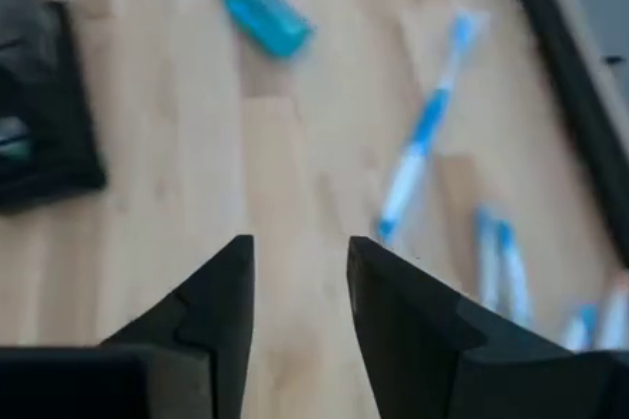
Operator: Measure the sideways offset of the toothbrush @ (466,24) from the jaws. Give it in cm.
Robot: Should be 15.0 centimeters right.
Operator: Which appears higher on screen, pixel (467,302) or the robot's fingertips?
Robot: In the frame, the robot's fingertips appear higher than pixel (467,302).
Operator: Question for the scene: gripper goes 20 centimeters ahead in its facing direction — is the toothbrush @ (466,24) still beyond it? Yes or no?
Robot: yes
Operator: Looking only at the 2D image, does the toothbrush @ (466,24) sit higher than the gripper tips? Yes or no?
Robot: Yes.
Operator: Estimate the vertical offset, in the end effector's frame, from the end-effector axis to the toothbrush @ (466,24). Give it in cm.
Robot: Around 4.2 centimeters up, I think.
